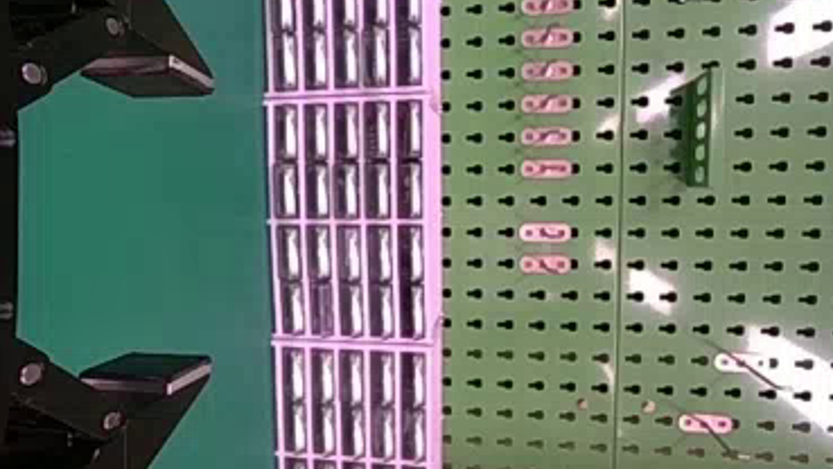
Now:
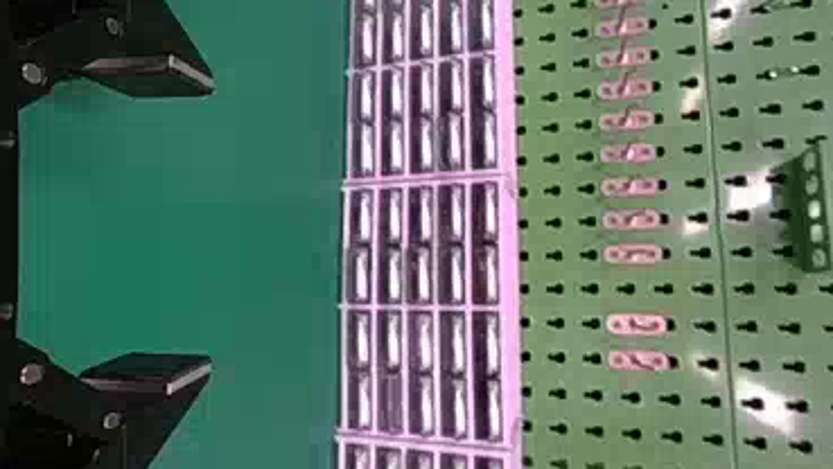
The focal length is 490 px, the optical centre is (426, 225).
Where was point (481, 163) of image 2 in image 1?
[407, 80]
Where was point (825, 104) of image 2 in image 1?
[721, 31]
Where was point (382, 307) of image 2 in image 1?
[311, 222]
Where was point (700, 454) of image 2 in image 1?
[590, 339]
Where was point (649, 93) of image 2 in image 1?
[569, 10]
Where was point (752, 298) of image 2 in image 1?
[644, 209]
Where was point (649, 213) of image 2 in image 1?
[562, 130]
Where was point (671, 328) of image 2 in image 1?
[575, 235]
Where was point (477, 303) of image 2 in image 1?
[402, 217]
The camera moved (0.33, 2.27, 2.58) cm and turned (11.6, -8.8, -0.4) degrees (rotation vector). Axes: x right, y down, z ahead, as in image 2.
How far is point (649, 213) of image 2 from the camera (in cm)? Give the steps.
Same point in image 1: (562, 130)
Lens distortion: small
Without the rotation = (562, 130) rotated by (-11.6, 8.8, 0.4) degrees = (644, 229)
Parallax in y = 229 − 213 = 16 px
Pixels from centre = 229 − 225 = 4 px
Depth = (focal length × move down − pixels from centre × move ahead) ÷ parallax = (490 × 2.27 − 4 × 2.58) ÷ 16 = (1112.3 − 10.32) ÷ 16 = 1101.98 ÷ 16 = 68.9 cm
